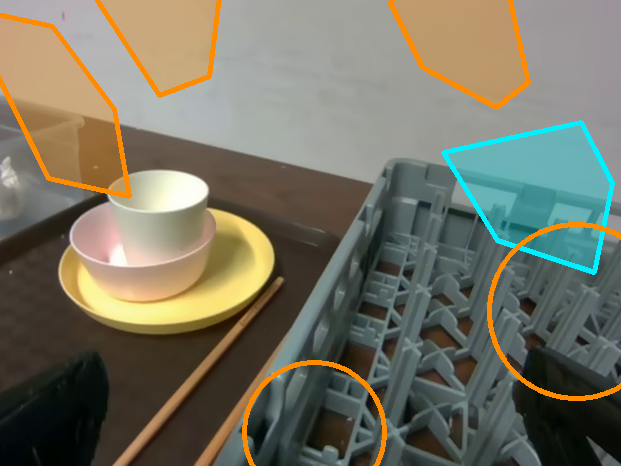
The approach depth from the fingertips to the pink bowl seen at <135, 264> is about 22.4 cm.
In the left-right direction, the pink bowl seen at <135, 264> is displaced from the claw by 13.9 cm to the left.
